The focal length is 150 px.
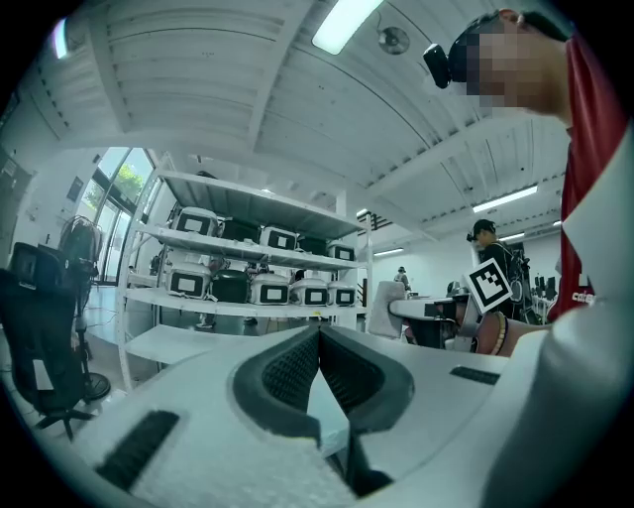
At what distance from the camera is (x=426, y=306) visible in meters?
0.19

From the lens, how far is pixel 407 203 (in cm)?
276.8

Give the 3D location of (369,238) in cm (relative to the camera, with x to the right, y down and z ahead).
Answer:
(56.4, -14.1, 152.7)

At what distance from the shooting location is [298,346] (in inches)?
3.18

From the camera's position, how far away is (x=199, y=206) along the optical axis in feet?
4.14

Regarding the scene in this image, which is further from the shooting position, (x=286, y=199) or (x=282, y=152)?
(x=282, y=152)

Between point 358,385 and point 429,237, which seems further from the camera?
point 429,237

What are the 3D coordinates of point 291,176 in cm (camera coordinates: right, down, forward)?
(-33.7, -106.1, 194.2)

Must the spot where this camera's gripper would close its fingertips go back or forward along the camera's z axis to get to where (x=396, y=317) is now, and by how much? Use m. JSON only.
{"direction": "forward", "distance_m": 0.118}

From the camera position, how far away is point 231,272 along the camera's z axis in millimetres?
1068

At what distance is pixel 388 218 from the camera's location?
113.33 inches

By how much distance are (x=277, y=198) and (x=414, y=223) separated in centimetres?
347.3

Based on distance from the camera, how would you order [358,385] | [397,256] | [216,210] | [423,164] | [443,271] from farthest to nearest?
1. [397,256]
2. [443,271]
3. [423,164]
4. [216,210]
5. [358,385]

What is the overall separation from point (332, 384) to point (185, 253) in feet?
5.63

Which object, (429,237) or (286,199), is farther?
(429,237)

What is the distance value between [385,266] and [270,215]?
199.56 inches

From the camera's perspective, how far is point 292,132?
5.037 feet

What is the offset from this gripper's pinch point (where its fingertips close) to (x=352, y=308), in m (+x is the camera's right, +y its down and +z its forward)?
(0.326, 0.464, 1.191)

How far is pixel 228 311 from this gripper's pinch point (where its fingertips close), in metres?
0.95

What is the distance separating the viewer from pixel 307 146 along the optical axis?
5.725 ft

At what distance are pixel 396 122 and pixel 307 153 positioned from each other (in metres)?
1.20

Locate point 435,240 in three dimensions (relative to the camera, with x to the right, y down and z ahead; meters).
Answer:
(3.541, -0.333, 3.721)

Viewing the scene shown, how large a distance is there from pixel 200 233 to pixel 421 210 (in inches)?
153.22

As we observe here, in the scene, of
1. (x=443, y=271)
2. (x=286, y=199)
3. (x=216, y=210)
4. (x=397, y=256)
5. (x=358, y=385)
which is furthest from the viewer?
(x=397, y=256)

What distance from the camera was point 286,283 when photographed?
4.113 ft

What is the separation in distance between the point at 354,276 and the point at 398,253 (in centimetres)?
402.4

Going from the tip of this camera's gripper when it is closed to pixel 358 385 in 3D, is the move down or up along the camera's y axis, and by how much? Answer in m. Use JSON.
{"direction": "down", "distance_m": 0.020}
